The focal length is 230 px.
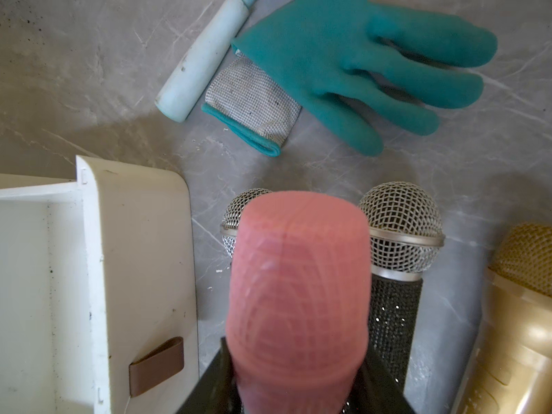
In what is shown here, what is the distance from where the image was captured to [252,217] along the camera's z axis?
69mm

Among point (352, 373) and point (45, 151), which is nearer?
point (352, 373)

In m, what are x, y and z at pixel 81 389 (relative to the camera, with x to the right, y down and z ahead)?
(-0.199, 0.175, 0.250)

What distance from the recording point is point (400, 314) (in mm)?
123

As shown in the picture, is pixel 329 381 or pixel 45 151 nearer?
pixel 329 381

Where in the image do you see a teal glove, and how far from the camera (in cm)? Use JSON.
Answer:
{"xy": [347, 71], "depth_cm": 15.4}

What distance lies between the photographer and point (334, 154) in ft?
0.56

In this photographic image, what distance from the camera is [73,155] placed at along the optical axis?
26.8 cm

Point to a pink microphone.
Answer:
[297,279]

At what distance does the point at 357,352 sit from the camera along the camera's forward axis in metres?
0.07

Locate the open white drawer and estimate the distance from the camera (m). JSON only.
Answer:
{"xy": [25, 268], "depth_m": 0.241}

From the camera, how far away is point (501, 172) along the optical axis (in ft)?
0.45

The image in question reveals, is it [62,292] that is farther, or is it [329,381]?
[62,292]

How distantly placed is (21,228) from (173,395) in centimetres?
20.6

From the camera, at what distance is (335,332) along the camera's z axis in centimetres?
6.5

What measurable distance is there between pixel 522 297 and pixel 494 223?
50mm

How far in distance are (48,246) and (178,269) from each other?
17.2 centimetres

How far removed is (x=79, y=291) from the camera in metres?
0.25

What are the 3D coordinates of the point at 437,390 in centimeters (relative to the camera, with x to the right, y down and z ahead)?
(10.8, 11.5, 14.9)

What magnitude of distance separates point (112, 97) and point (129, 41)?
0.05m
